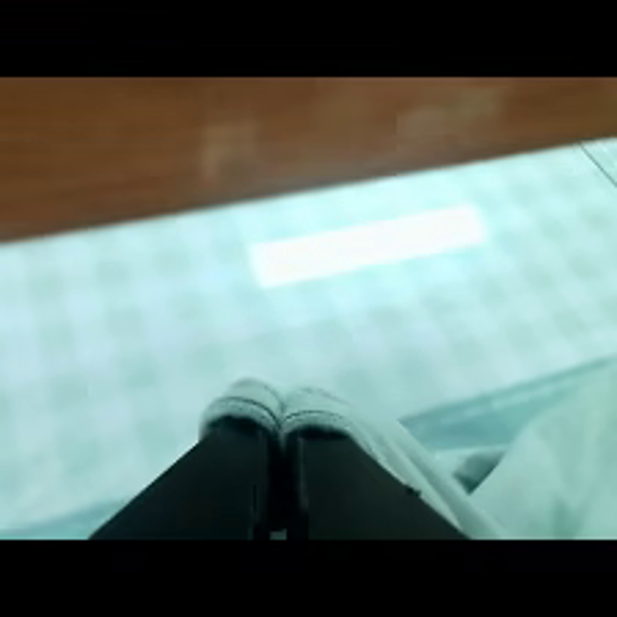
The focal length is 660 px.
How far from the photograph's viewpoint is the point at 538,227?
3.101 feet

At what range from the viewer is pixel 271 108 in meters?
0.938

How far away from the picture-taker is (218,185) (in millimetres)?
902

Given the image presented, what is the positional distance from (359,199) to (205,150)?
227mm

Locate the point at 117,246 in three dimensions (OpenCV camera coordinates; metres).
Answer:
(-0.211, -0.090, 0.820)

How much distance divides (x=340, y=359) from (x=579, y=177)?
52.9 cm

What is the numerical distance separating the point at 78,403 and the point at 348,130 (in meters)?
0.560

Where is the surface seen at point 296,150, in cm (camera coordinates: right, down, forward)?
(1.3, -24.6, 96.4)

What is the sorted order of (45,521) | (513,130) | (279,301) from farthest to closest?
(513,130) > (279,301) > (45,521)

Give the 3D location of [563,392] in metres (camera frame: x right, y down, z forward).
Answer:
(0.331, 0.088, 0.793)

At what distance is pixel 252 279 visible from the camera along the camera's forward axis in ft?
2.697

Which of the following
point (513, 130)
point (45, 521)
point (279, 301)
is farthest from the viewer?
point (513, 130)

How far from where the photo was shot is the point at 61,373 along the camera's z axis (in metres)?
0.715

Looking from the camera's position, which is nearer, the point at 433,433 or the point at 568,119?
the point at 433,433

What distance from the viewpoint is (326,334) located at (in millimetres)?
792

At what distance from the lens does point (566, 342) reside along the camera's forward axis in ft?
2.740

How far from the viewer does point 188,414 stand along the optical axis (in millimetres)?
709

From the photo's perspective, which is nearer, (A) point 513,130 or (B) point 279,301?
(B) point 279,301

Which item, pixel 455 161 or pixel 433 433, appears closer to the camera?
pixel 433 433

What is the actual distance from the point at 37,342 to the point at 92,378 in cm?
7.7

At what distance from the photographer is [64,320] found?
0.751 m

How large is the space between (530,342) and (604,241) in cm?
23.9

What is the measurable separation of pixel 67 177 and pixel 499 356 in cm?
59.7
